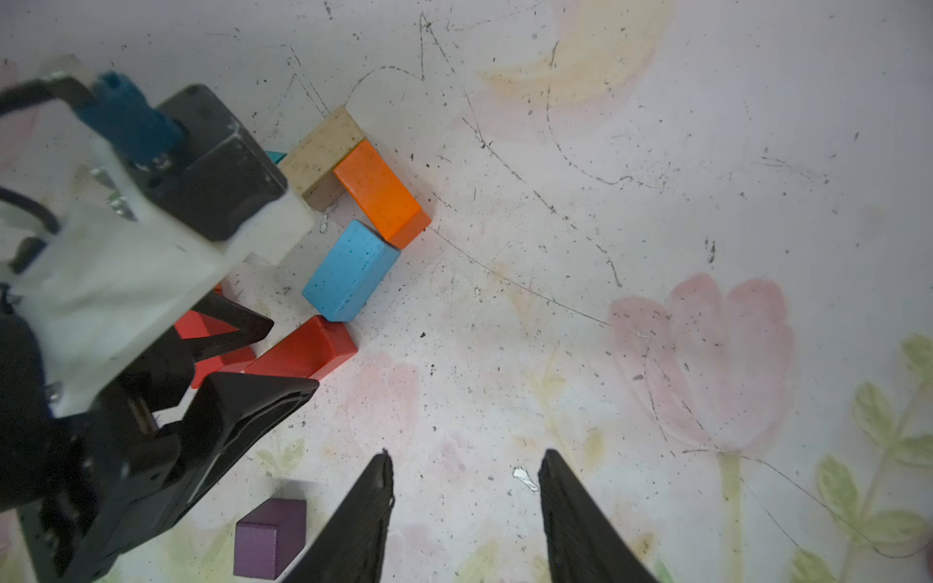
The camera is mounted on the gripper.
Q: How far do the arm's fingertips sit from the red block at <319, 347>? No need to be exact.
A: roughly 143 millimeters
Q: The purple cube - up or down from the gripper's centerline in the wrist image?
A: down
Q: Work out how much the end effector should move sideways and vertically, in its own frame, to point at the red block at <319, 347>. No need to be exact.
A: 91 millimeters to the left, 35 millimeters down
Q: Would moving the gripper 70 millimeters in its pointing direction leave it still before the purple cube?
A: no
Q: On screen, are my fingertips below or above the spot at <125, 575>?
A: above
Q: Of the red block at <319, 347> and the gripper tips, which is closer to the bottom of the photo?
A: the gripper tips
